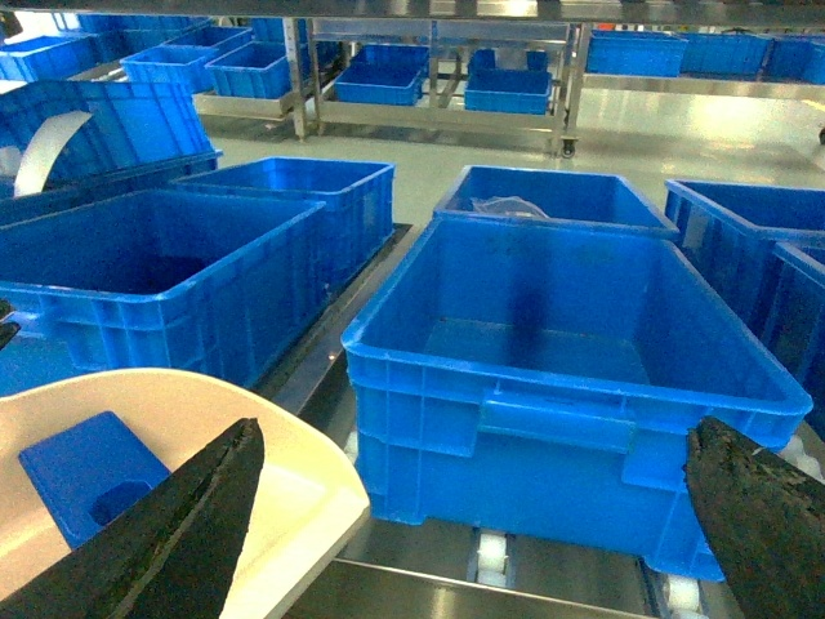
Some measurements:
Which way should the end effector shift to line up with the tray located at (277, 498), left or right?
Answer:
My answer: left.
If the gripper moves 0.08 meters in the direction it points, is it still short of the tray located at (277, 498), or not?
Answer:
yes
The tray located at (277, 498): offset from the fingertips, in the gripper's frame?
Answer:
Shift 0.090 meters to the left, 0.156 meters down and 0.117 meters forward.
